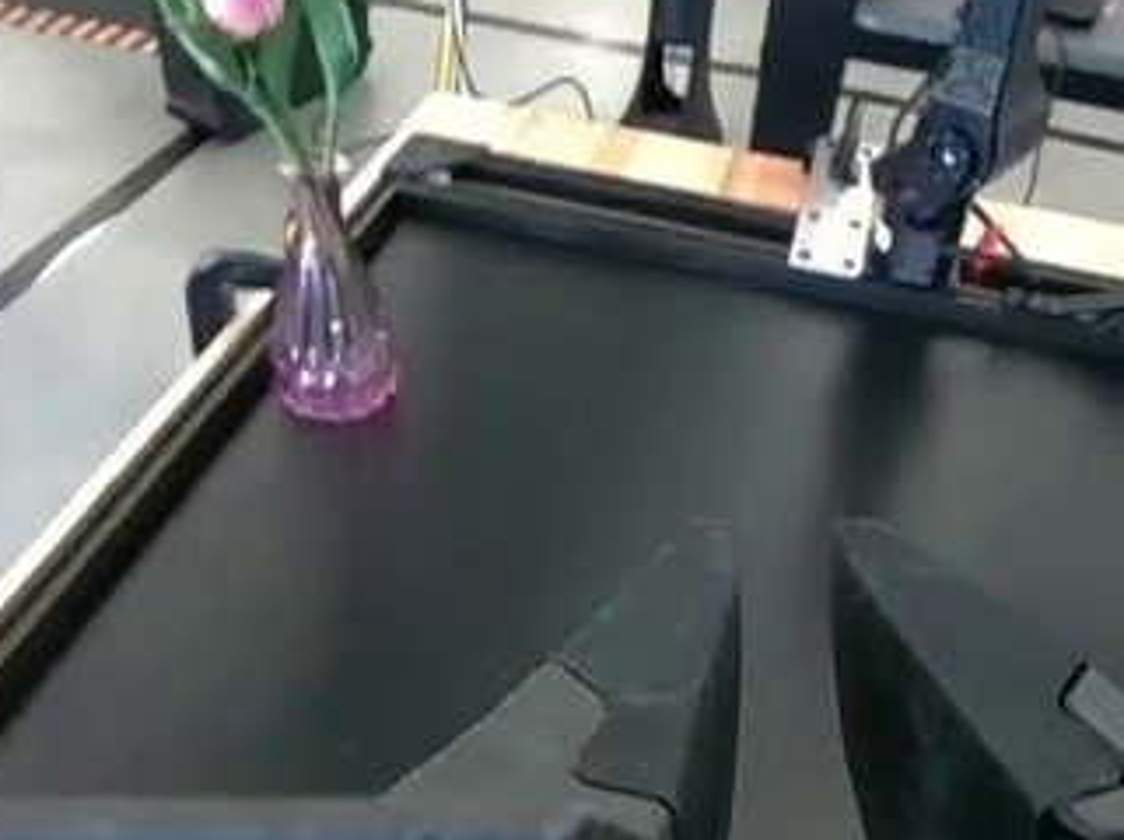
Is the purple vase neither left of the centre nor in the exact middle of the photo?
Answer: no
Would the purple vase mostly fit inside a crop of the image's right half?
Answer: no
